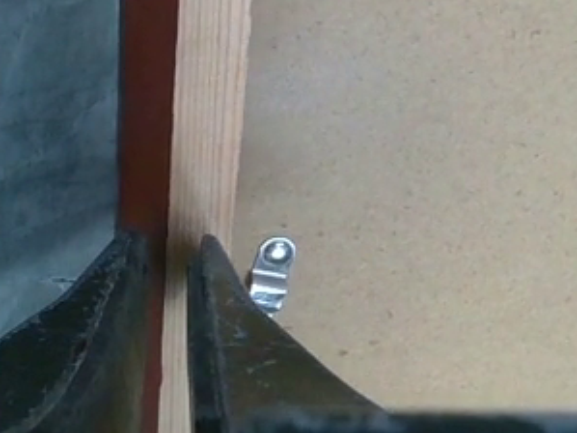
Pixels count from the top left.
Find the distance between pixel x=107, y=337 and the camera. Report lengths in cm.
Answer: 9.6 centimetres
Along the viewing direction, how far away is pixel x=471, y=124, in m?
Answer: 0.196 metres
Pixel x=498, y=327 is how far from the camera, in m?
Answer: 0.227 metres
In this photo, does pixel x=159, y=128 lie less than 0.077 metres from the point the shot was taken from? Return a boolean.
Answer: false
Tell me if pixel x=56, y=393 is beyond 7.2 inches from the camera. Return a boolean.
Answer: false
